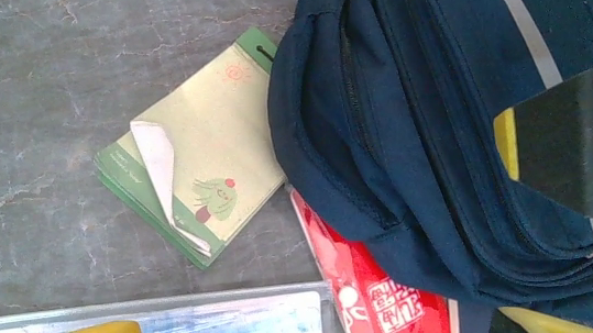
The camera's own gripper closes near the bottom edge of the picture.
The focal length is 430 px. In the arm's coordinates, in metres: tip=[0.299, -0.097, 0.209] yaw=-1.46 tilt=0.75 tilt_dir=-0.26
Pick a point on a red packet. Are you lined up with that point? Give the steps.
Red packet: at (396, 324)
Spot straight below the gripper: (221, 296)
Error right in the image ≈ 0.120 m
Error up in the image ≈ -0.021 m
Image right, in the arm's axes = (cos(yaw), sin(yaw)) = (cos(-1.46), sin(-1.46)) = (0.111, -0.994)
Image up, in the arm's axes = (-sin(yaw), cos(yaw)) = (0.994, 0.111)
Move = error right × image right + error up × image up = 0.120 × (0.111, -0.994) + (-0.021) × (0.994, 0.111) = (-0.008, -0.122) m
New position = tip + move = (0.299, -0.097) + (-0.008, -0.122) = (0.291, -0.219) m
Length of the move = √((-0.008)² + (-0.122)²) = 0.122 m
Lined up (within 0.02 m)? 0.122 ≥ 0.02, so no
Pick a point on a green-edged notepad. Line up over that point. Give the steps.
Green-edged notepad: at (194, 165)
Spot straight below the gripper: (221, 296)
Error right in the image ≈ -0.021 m
Error up in the image ≈ 0.080 m
Image right, in the arm's axes = (cos(yaw), sin(yaw)) = (cos(-1.46), sin(-1.46)) = (0.111, -0.994)
Image up, in the arm's axes = (-sin(yaw), cos(yaw)) = (0.994, 0.111)
Move = error right × image right + error up × image up = -0.021 × (0.111, -0.994) + 0.080 × (0.994, 0.111) = (0.077, 0.030) m
New position = tip + move = (0.299, -0.097) + (0.077, 0.030) = (0.376, -0.067) m
Length of the move = √(0.077² + 0.030²) = 0.083 m
Lined up to begin with (within 0.02 m)? 0.083 ≥ 0.02, so no
